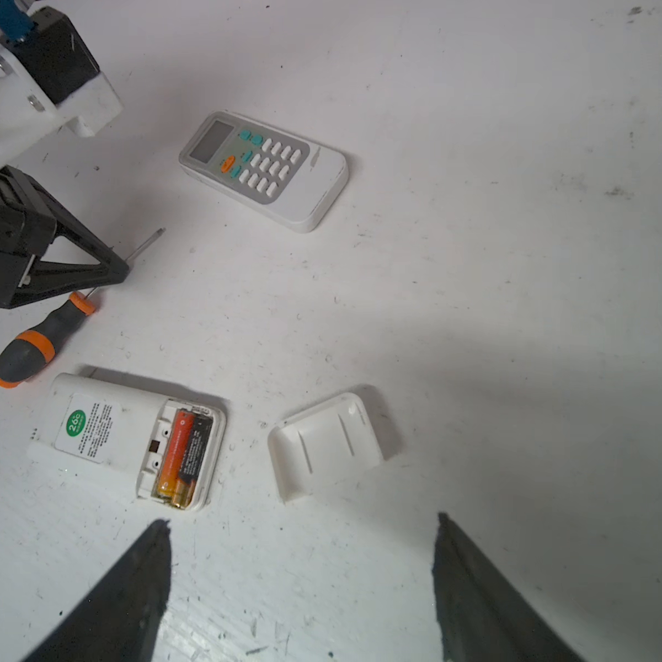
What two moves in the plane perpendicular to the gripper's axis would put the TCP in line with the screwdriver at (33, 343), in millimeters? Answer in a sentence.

The gripper should go 186 mm to the left and 41 mm down.

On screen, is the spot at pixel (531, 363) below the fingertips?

No.

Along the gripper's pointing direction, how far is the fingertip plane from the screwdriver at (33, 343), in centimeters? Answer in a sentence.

The approach depth from the fingertips to the screwdriver at (33, 343) is about 16.7 cm.

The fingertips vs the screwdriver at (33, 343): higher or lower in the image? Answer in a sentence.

In the image, the fingertips appear lower than the screwdriver at (33, 343).

